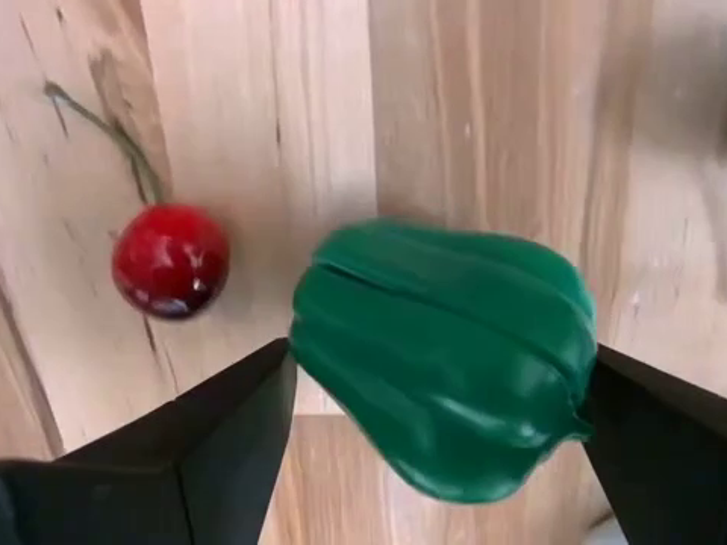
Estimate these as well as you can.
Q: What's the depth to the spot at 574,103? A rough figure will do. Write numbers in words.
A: Ninety-six millimetres.
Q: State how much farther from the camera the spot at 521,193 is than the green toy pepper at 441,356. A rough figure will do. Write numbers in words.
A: Twenty-four millimetres.
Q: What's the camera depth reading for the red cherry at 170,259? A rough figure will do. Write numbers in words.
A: Ninety-six millimetres.
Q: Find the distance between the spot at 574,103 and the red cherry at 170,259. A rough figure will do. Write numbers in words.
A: Eighty-five millimetres.
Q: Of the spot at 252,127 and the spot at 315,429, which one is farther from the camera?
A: The spot at 315,429.
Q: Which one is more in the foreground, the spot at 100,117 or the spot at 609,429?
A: The spot at 609,429.
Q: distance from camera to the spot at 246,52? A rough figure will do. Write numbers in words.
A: Ninety-eight millimetres.
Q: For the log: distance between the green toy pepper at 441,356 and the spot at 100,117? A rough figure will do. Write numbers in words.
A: Eighty-six millimetres.
